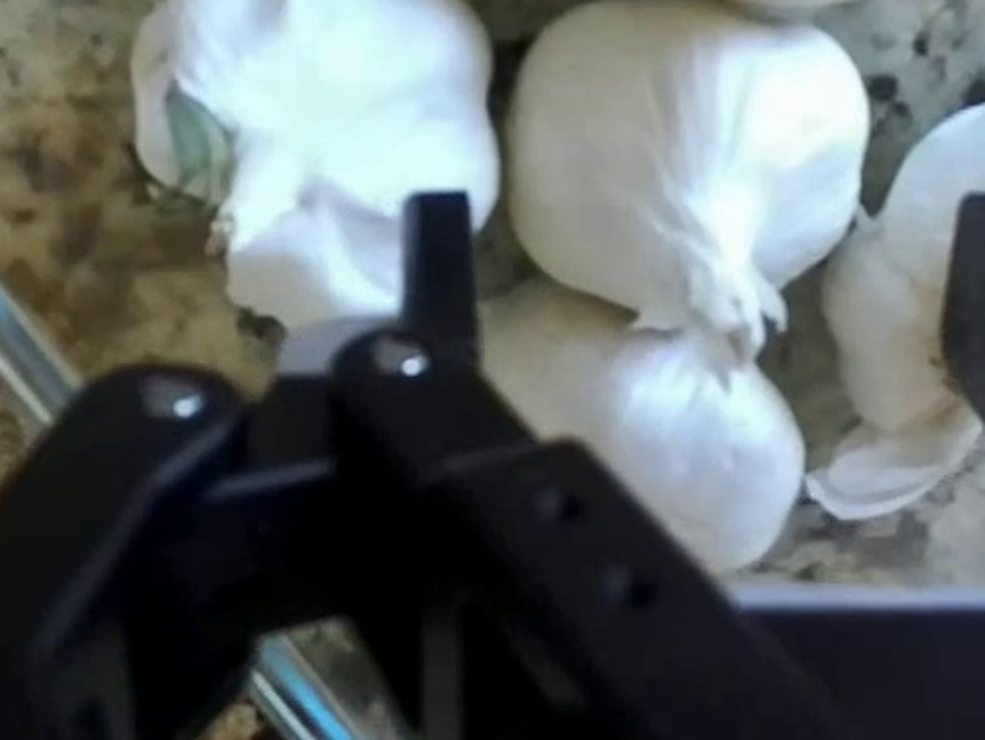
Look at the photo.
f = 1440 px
Prompt: How wide must the gripper open to fit around the garlic bulb located at column 693, row 112? Round it.
Response: About 2 inches.

Prompt: From the camera, how far is the garlic bulb located at column 693, row 112? Round it.
Response: About 7 inches.

